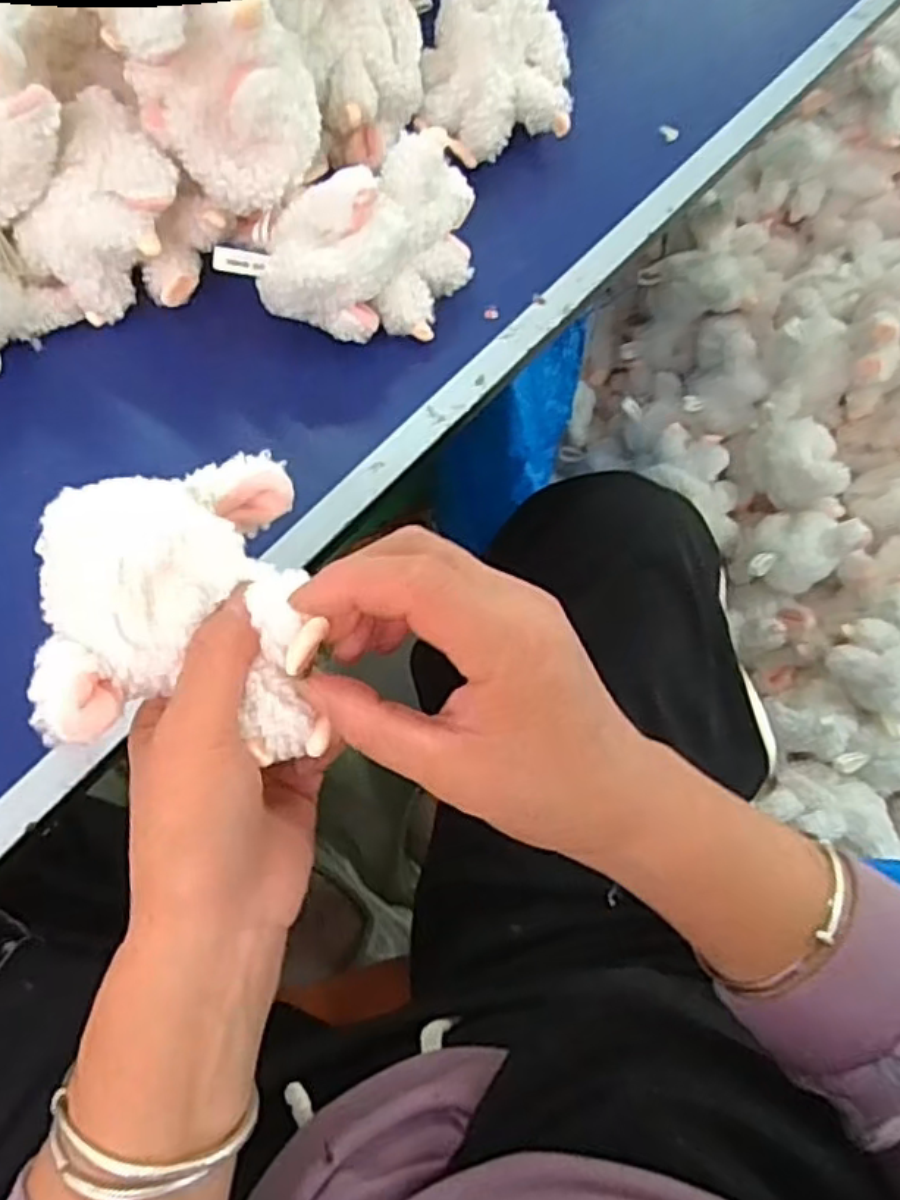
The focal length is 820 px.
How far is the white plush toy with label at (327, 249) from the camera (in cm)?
43.6
